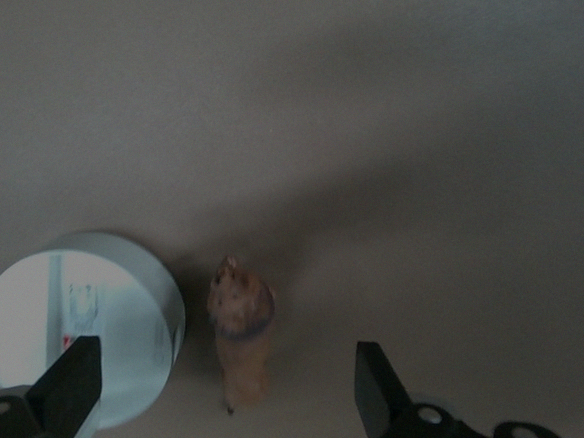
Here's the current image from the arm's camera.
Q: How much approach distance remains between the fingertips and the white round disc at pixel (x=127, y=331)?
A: 0.084 m
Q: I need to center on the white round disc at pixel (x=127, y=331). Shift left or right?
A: Left
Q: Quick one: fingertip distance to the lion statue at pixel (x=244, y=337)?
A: 0.041 m
